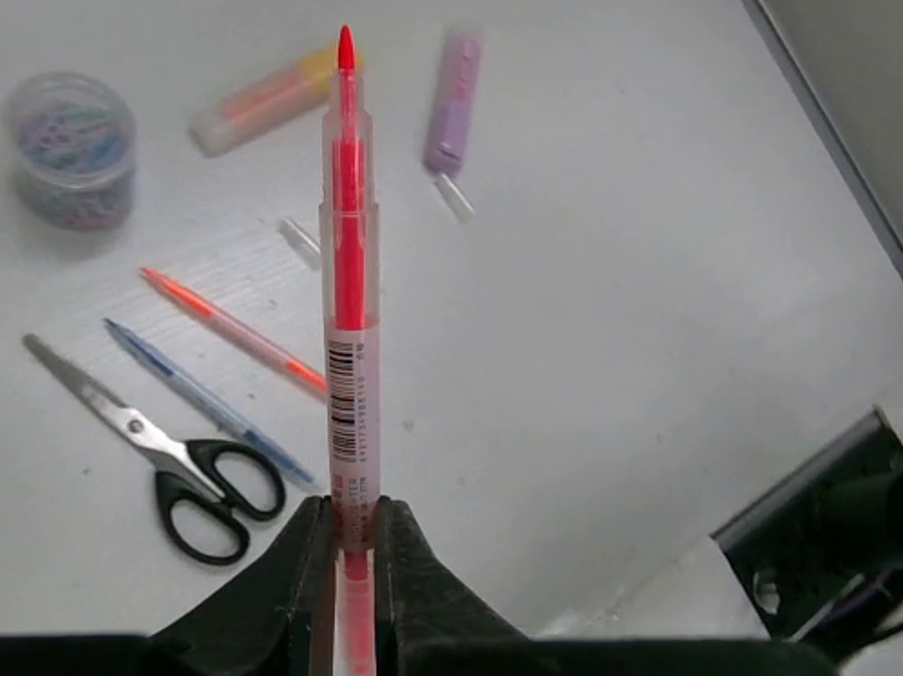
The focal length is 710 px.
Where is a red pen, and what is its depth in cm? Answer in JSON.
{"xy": [350, 215], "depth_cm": 11.5}
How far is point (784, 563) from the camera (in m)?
0.482
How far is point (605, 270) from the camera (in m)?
0.488
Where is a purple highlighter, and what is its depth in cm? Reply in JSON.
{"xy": [449, 125], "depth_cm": 45.4}
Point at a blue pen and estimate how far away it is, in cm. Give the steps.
Location: (176, 378)
Edges: (103, 321), (317, 488)
Apparent size = sqrt((317 - 103)^2 + (488 - 321)^2) = 271 px
True size: about 14.4 cm
Distance from the camera = focal length * true size / apparent size = 710 * 14.4 / 271 = 37.7 cm
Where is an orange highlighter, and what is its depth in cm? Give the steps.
Location: (294, 89)
Edges: (259, 80), (280, 122)
Apparent size = sqrt((280 - 259)^2 + (122 - 80)^2) = 47 px
True size: about 2.6 cm
Distance from the camera = focal length * true size / apparent size = 710 * 2.6 / 47 = 39.3 cm
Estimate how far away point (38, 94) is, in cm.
33.5
